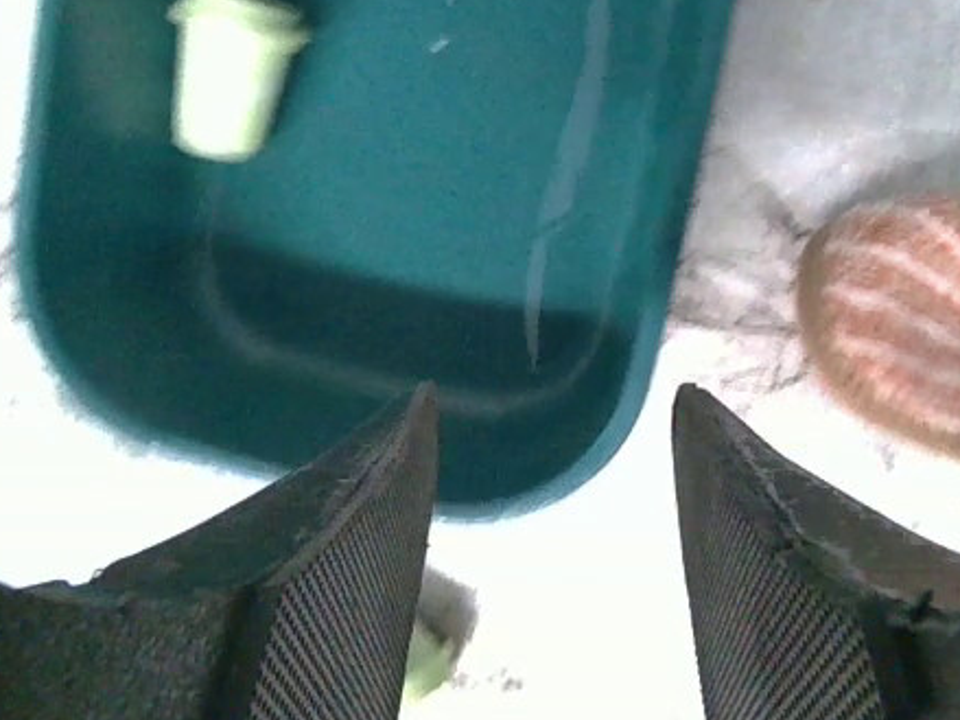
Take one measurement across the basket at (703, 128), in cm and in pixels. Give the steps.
Actual span ≈ 16.3 cm
Edges: (38, 24), (699, 166)
Span in the image = sqrt((699 - 38)^2 + (166 - 24)^2) = 676 px
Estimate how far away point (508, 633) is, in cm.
27.7
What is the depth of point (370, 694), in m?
0.10
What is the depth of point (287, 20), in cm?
24.0
